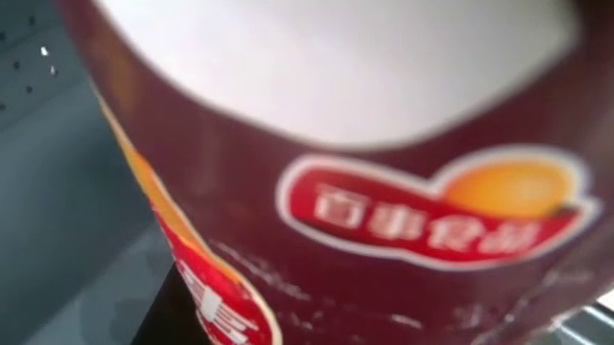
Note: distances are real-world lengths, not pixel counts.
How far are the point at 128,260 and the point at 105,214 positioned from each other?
0.129 feet

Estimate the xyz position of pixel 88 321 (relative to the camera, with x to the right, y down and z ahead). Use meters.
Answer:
(-0.126, 0.086, 0.261)

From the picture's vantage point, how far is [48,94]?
35.7cm

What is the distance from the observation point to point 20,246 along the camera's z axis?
0.284 metres

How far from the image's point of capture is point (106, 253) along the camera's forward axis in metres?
0.288

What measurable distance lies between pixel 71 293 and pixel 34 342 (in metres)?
0.033

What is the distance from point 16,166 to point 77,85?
0.086m

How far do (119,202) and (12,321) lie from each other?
0.095 metres

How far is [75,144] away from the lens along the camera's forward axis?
336mm

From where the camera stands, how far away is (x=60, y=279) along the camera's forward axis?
274 mm

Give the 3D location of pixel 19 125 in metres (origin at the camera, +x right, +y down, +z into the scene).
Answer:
(-0.215, -0.036, 0.342)

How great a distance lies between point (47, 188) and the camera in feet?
1.022

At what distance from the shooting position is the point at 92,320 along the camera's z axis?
0.859 ft

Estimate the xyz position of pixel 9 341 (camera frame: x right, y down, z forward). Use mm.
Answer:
(-167, 95, 249)

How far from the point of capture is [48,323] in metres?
0.258

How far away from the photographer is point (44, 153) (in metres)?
0.329
